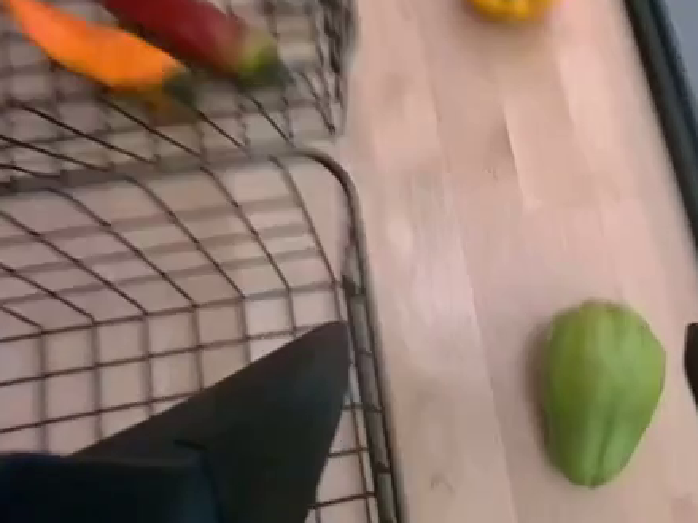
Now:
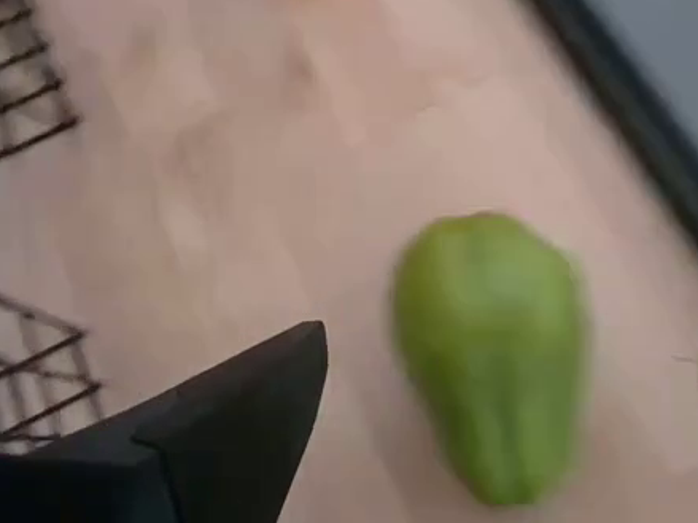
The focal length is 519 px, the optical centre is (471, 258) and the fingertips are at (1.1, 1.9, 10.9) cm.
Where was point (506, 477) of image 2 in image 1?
[590, 470]
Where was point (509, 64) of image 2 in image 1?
[641, 184]
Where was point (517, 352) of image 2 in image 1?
[624, 401]
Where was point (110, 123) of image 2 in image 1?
[363, 143]
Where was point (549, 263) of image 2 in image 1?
[657, 354]
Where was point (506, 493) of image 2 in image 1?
[586, 479]
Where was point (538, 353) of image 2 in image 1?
[634, 405]
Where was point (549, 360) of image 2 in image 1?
[638, 411]
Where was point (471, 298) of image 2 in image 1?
[608, 361]
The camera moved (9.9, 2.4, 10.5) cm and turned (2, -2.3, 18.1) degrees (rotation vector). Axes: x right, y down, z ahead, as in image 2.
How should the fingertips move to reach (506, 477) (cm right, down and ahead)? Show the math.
Match in image 1: (590, 470)
Lens distortion: small
Corrected for the turn = (590, 470) rotated by (-2, 2.3, -18.1) degrees = (678, 442)
Disparity in x = 678 - 506 = 172 px
Pixels from centre = 678 - 471 = 207 px
Depth = (focal length · move right - pixels from centre · move ahead) / disparity = (519 · 9.9 - 207 · 10.5) / 172 = (5138.1 - 2173.5) / 172 = 2964.6 / 172 = 17.2 cm
Right of the camera = (x - centre x) · depth / focal length = (506 - 471) · 17.2 / 519 = 1.2 cm
Down from the camera = (y - centre y) · depth / focal length = (477 - 258) · 17.2 / 519 = 7.3 cm
From the fingertips = (right, down, depth) - fingertips = (1.2, 7.3, 17.2) - (1.1, 1.9, 10.9) = (0.1, 5.4, 6.3) cm
Between the fingers? no
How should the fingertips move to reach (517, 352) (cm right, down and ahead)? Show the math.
Match in image 1: (624, 401)
Lens distortion: small
Corrected for the turn = (624, 401) rotated by (-2, 2.3, -18.1) degrees = (689, 363)
Disparity in x = 689 - 517 = 172 px
Pixels from centre = 689 - 471 = 218 px
Depth = (focal length · move right - pixels from centre · move ahead) / disparity = (519 · 9.9 - 218 · 10.5) / 172 = (5138.1 - 2289) / 172 = 2849.1 / 172 = 16.6 cm
Right of the camera = (x - centre x) · depth / focal length = (517 - 471) · 16.6 / 519 = 1.5 cm
Down from the camera = (y - centre y) · depth / focal length = (352 - 258) · 16.6 / 519 = 3.0 cm
From the fingertips = (right, down, depth) - fingertips = (1.5, 3.0, 16.6) - (1.1, 1.9, 10.9) = (0.4, 1.1, 5.7) cm
Between the fingers? no
